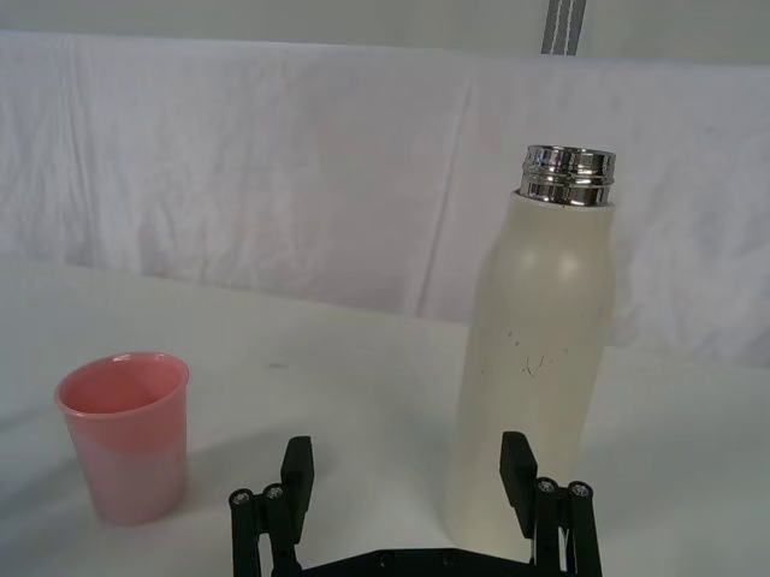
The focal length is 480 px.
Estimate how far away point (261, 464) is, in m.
0.332
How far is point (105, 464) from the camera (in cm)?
25.5
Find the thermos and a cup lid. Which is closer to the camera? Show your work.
Thermos: pixel (537, 361), depth ≈ 21.8 cm
Cup lid: pixel (124, 433), depth ≈ 24.7 cm
Depths: 21.8 < 24.7
Closer to the camera: thermos
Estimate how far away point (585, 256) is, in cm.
20.3
